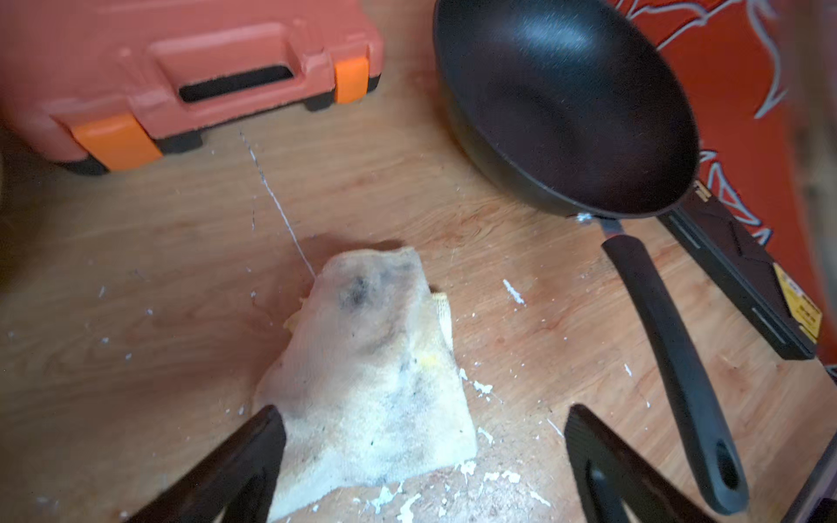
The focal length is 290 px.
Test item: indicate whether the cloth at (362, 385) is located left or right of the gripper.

Left

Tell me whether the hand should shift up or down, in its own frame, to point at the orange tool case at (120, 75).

Up

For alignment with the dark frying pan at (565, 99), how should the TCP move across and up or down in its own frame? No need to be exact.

7 inches to the right, 3 inches up

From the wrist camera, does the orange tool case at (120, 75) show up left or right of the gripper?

Left

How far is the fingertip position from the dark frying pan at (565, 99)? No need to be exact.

17 inches

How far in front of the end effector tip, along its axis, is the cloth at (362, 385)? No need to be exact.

3 inches

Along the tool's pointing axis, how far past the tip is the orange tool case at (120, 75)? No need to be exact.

6 inches

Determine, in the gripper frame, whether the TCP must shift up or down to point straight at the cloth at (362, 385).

Down

